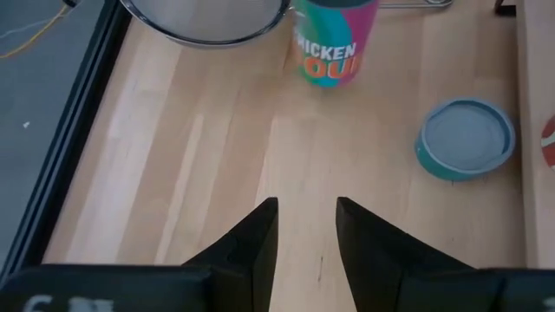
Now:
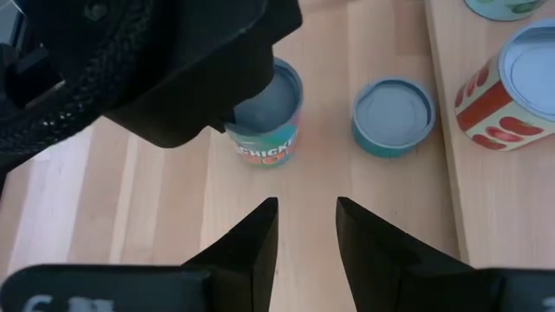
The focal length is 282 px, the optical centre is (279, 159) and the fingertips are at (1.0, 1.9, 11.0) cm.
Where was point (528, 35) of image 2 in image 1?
out of view
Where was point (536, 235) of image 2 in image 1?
out of view
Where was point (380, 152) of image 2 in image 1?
[442, 173]
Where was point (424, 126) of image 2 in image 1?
[499, 153]
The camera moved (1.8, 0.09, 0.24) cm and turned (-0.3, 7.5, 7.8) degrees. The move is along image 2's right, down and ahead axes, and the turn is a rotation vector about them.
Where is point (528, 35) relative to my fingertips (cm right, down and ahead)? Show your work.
In image 1: out of view, so can't triangulate
Depth ≈ 16.1 cm
Right of the camera ≈ 14.4 cm
Down from the camera ≈ -7.1 cm
Offset = (right, down, depth) - fingertips = (14.4, -7.1, 16.1) - (1.0, 1.9, 11.0) = (13.4, -9.0, 5.1) cm
Would closing now pinch that exact spot? no
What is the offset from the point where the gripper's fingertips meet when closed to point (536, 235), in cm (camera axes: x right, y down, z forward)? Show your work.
In image 1: out of view, so can't triangulate
Depth ≈ 18.1 cm
Right of the camera ≈ 16.7 cm
Down from the camera ≈ 5.0 cm
Offset = (right, down, depth) - fingertips = (16.7, 5.0, 18.1) - (1.0, 1.9, 11.0) = (15.7, 3.1, 7.1) cm
Would closing now pinch that exact spot? no
